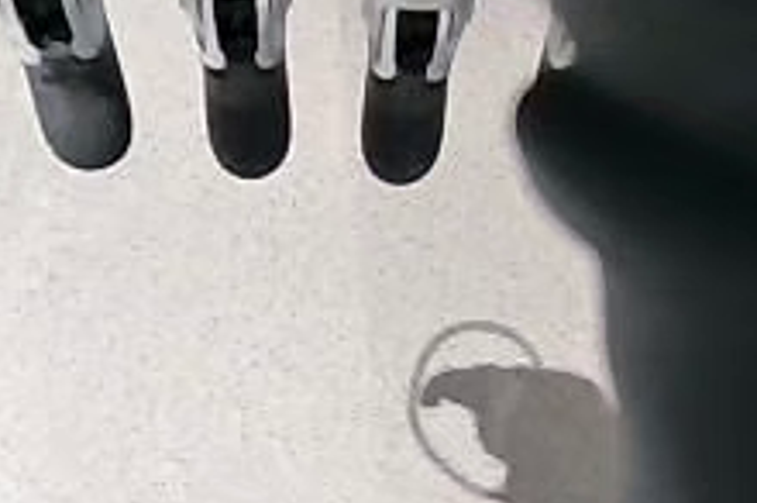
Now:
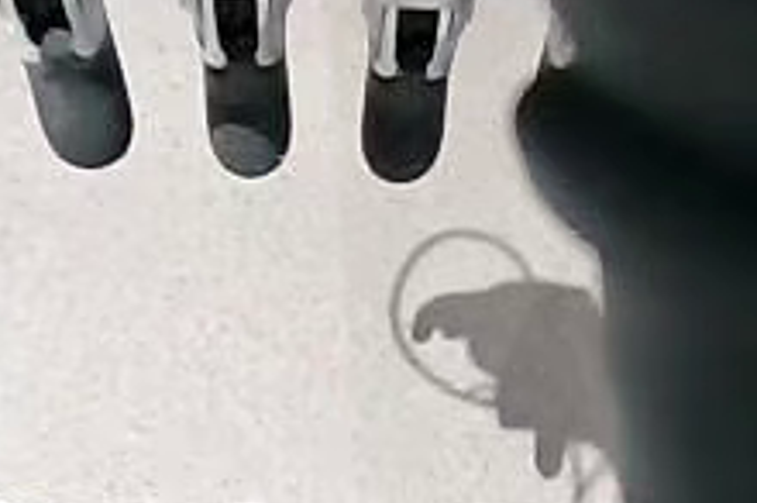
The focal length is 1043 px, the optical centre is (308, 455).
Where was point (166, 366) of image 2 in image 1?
[202, 402]
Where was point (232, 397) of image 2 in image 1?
[264, 431]
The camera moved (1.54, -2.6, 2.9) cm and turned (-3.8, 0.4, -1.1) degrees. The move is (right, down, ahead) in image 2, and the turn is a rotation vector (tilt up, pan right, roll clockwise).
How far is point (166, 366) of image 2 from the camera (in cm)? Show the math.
In image 1: (202, 402)
Lens distortion: small
Without the rotation = (202, 402) rotated by (3.8, -0.4, 1.1) degrees = (196, 330)
Parallax in y = 330 − 366 = -36 px
Pixels from centre = 330 − 455 = -125 px
Depth = (focal length × move down − pixels from centre × move ahead) ÷ parallax = (1043 × (-2.6) − (-125) × 2.9) ÷ (-36) = (-2711.8 − (-362.5)) ÷ (-36) = -2349.3 ÷ (-36) = 65.3 cm
